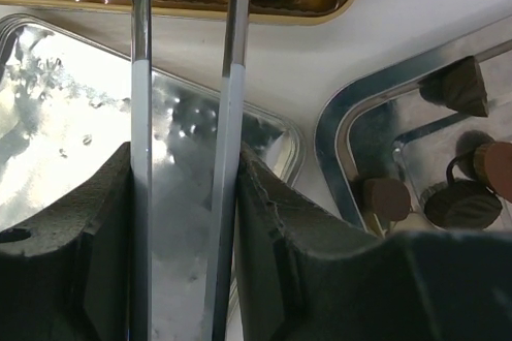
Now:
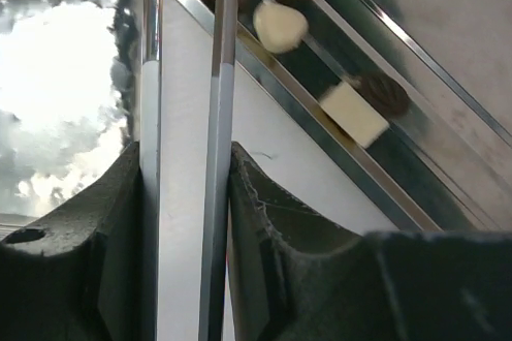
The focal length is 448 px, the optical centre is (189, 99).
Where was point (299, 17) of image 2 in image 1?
hidden
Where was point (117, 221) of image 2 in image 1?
on the gripper
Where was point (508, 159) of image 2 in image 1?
out of view
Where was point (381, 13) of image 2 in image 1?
out of view
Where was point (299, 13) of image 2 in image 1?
hidden
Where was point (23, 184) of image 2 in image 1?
hidden
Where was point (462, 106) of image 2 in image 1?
out of view
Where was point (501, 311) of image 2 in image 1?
on the gripper
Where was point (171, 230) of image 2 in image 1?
out of view
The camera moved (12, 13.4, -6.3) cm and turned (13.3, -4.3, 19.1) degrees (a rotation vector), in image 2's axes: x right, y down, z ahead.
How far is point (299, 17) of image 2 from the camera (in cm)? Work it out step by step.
In image 1: hidden, so can't triangulate
Depth by eye ≈ 27.0 cm
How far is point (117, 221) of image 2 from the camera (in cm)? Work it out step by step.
In image 1: it moves with the camera, so can't triangulate
Depth by eye ≈ 8.2 cm
